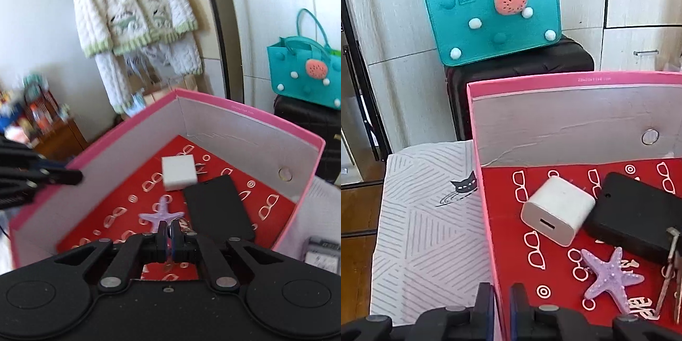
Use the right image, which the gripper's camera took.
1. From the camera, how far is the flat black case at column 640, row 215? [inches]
About 10.8 in.
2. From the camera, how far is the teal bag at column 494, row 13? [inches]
About 29.4 in.
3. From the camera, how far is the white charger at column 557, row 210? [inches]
About 10.2 in.
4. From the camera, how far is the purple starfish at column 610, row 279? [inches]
About 9.6 in.
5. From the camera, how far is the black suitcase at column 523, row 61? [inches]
About 32.9 in.
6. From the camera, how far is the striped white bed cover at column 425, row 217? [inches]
About 12.2 in.
